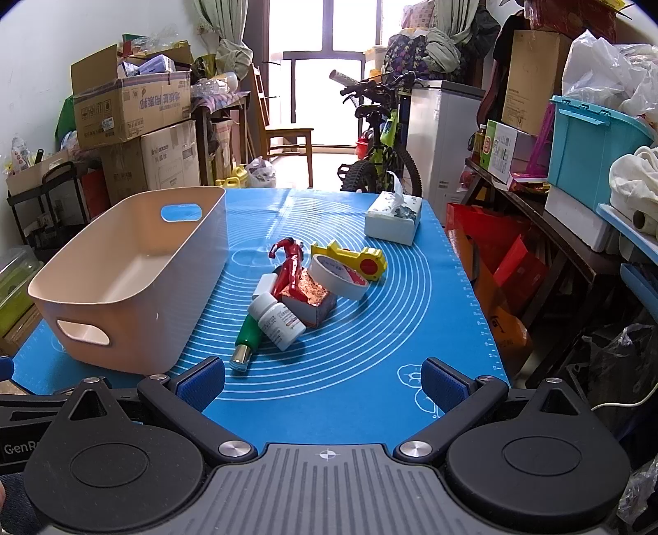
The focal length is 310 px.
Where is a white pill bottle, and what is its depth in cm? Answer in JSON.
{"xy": [280, 323], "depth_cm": 31.1}
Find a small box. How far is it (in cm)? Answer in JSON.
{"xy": [315, 305], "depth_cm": 34.3}
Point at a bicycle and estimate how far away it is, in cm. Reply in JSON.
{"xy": [383, 152], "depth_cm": 108.0}
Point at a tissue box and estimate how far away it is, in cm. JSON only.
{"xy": [395, 218], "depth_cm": 51.1}
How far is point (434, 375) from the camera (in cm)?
11.7
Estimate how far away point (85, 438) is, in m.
0.05
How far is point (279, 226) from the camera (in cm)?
58.1
